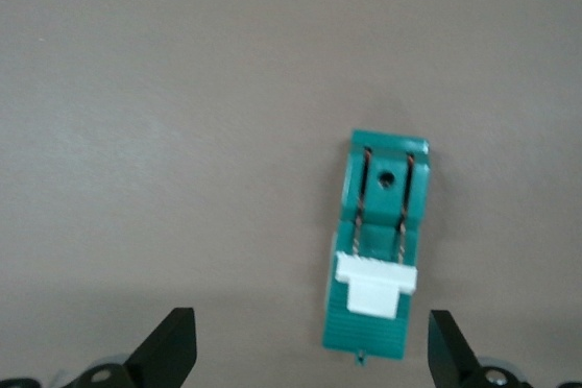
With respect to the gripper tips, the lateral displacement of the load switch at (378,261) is 3.0 cm to the right.
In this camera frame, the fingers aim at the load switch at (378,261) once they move up.
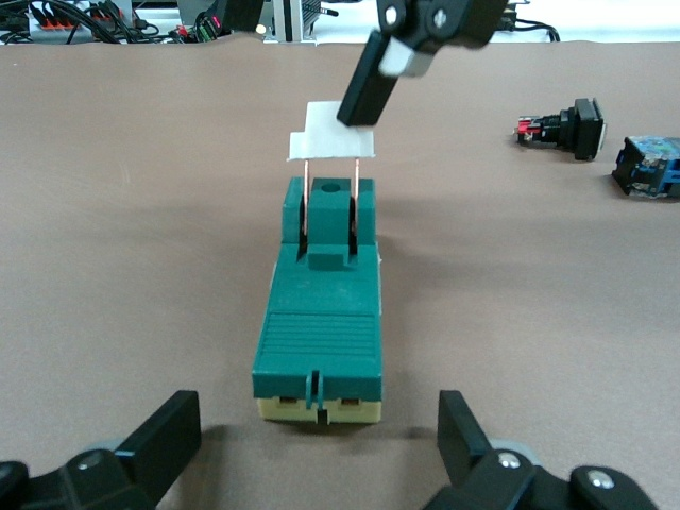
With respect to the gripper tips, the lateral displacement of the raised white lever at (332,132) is 0.5 cm to the right.
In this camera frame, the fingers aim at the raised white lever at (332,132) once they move up.
